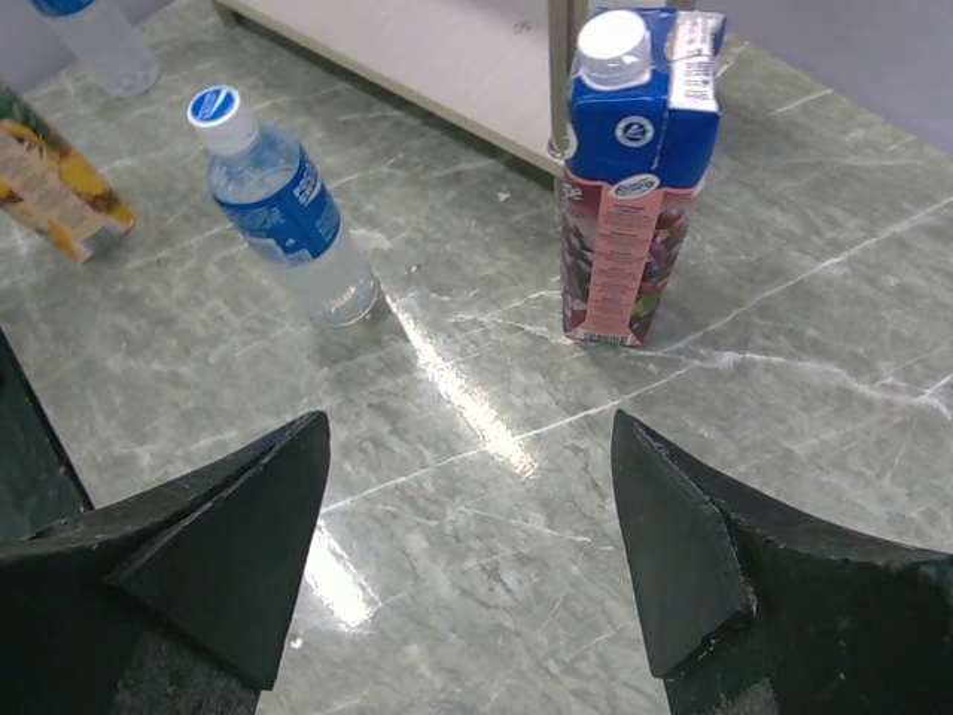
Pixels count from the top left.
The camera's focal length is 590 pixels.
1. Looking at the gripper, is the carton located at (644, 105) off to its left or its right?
right
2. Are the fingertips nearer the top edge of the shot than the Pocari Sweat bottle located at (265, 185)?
no
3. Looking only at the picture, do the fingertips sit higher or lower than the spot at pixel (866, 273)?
lower
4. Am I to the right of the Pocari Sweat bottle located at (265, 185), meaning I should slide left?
yes
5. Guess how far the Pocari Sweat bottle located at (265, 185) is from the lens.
roughly 33.7 cm
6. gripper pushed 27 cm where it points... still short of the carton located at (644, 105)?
no
